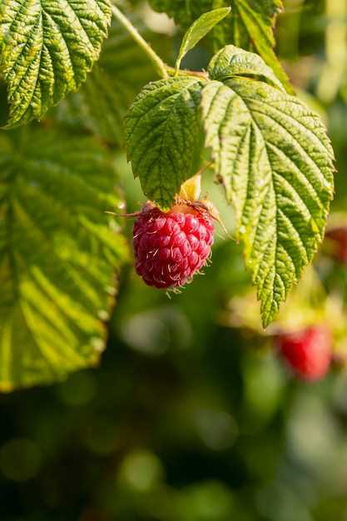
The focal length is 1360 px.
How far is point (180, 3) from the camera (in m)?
0.348
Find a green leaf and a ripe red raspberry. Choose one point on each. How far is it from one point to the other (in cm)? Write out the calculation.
Green leaf: at (269, 177), depth ≈ 29.9 cm
Ripe red raspberry: at (171, 245), depth ≈ 32.5 cm
Offset across the image ≈ 2.6 cm
Depth offset = 32.5 − 29.9 = 2.6 cm
Straight-line distance = √(offset across the image² + depth offset²) = √(2.6² + 2.6²) = 3.7 cm
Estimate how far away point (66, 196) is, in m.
0.416
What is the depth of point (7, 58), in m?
0.303
